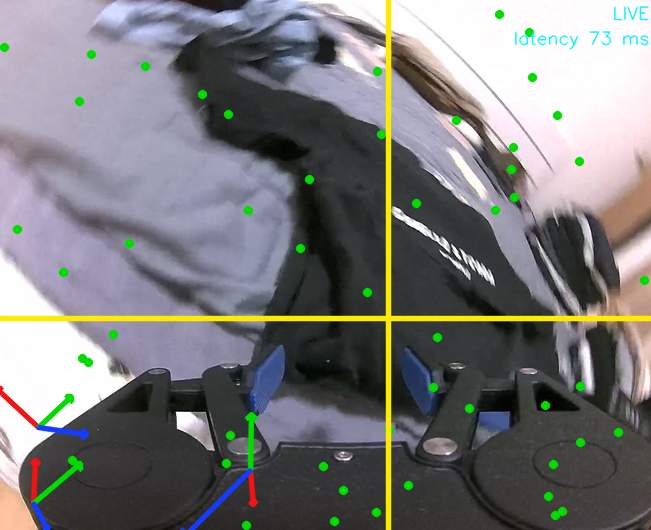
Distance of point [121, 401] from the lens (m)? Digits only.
0.073
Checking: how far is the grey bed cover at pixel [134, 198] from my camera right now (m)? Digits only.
0.180
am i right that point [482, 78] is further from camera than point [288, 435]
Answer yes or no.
yes
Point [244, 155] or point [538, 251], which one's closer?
point [244, 155]
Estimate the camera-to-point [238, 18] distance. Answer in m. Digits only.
0.307
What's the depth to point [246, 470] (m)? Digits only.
0.053
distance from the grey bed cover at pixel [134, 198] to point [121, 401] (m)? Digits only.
0.146
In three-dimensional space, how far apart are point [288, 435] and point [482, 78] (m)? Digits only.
2.007
